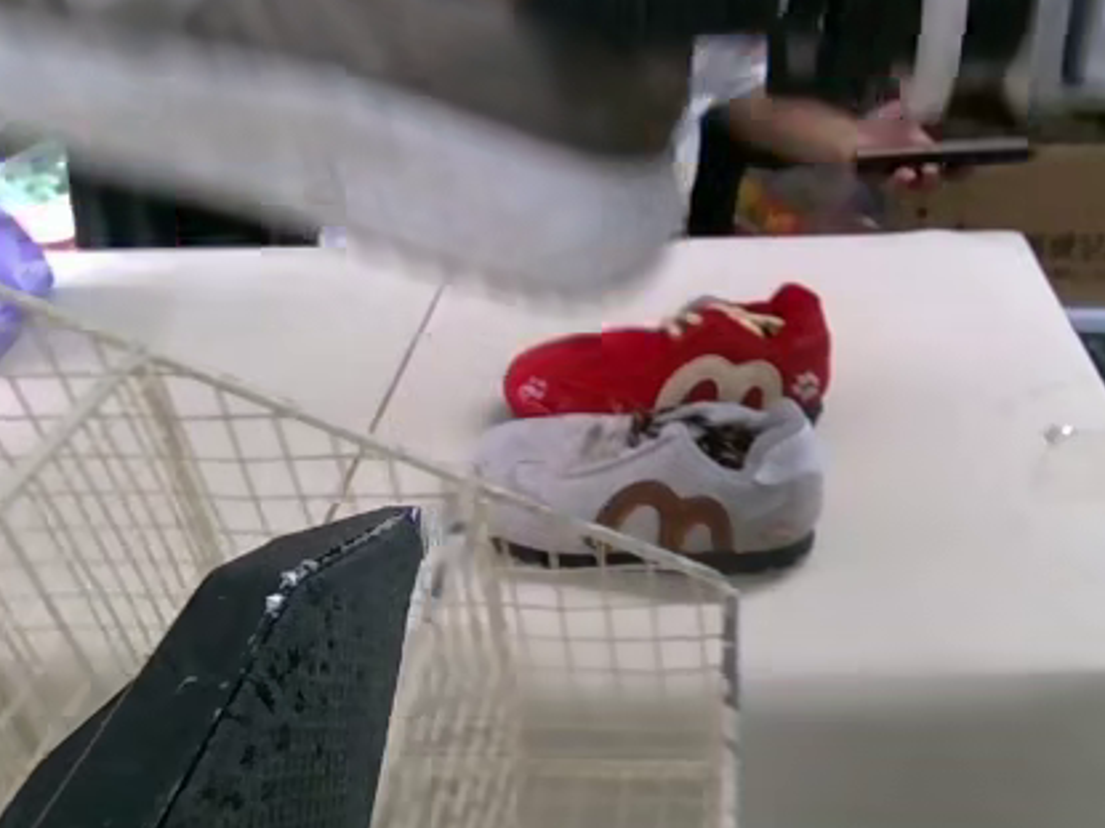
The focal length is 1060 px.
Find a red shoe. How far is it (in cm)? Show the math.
Pixel: (760, 352)
Edge pixels: (531, 351), (829, 351)
Size in the image = 829 - 531 = 298 px
True size: about 13.8 cm
Distance from the camera = focal length * true size / size in the image = 1060 * 13.8 / 298 = 49.1 cm
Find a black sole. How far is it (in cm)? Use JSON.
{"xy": [773, 560], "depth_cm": 40.9}
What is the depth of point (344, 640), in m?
0.080
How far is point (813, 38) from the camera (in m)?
0.252
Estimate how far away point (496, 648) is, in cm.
28.0
